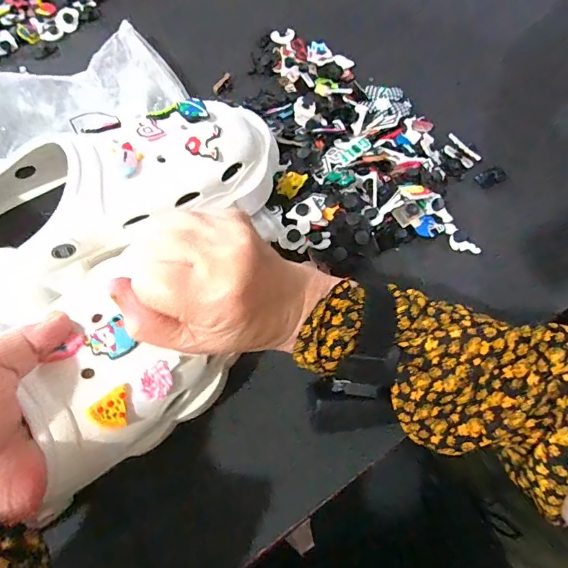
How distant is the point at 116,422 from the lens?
0.23m

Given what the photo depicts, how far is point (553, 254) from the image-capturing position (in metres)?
0.38

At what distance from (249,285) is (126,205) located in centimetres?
13.9

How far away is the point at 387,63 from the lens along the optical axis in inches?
18.56

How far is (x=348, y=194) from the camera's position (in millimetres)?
368

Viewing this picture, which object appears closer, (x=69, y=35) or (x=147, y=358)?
(x=147, y=358)

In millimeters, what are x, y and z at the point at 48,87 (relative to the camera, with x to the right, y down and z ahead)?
(-251, -208, 436)

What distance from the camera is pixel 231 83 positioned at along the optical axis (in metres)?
0.46

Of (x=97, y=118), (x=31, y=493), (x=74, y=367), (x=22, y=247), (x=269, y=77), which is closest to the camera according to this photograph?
(x=31, y=493)

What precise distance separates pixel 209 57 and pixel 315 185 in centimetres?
22.1

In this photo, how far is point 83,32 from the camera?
0.49 metres

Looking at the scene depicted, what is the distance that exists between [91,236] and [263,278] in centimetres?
15.0

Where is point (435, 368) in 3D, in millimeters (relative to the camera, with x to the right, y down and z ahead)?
(91, 51, 253)

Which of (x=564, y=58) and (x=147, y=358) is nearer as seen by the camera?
(x=147, y=358)

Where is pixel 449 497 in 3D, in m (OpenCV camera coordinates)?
(0.193, 0.251, 0.490)

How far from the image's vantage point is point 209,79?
18.09 inches

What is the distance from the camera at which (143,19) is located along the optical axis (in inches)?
19.82

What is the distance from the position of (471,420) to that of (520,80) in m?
0.38

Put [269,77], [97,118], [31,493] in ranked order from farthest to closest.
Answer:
[269,77] → [97,118] → [31,493]

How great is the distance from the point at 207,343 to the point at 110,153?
157mm

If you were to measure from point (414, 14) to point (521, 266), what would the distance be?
334 millimetres

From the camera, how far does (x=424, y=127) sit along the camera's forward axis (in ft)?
1.37

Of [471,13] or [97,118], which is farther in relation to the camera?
[471,13]
